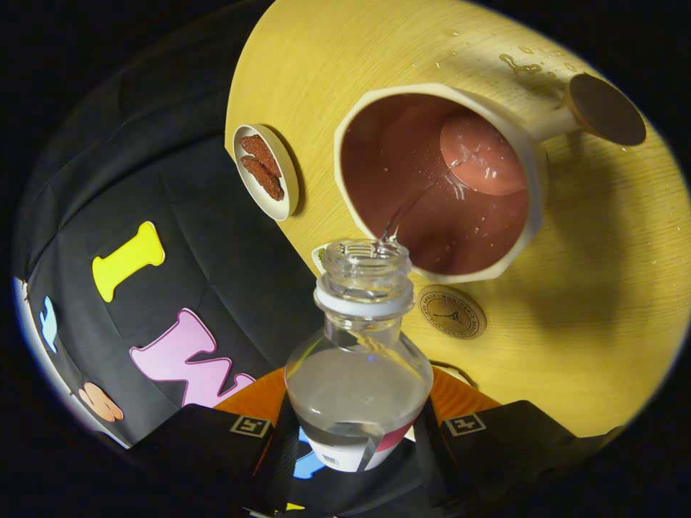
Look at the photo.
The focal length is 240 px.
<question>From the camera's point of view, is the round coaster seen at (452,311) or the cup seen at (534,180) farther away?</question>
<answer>the round coaster</answer>
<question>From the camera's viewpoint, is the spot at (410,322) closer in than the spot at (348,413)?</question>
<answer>no</answer>
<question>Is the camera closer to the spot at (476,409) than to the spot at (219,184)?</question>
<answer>yes</answer>
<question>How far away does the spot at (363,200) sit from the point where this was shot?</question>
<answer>113 mm</answer>
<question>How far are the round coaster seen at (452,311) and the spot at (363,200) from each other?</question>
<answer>208 mm</answer>
